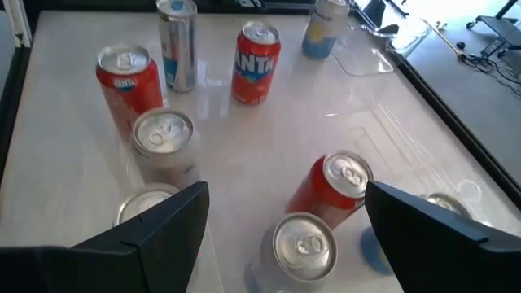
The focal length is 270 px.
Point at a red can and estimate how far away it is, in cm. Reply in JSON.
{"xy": [257, 51], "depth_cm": 36.9}
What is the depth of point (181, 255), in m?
0.080
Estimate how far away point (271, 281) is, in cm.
21.7
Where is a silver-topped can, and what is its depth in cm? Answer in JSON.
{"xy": [165, 137], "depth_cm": 24.9}
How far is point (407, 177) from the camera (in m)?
0.440
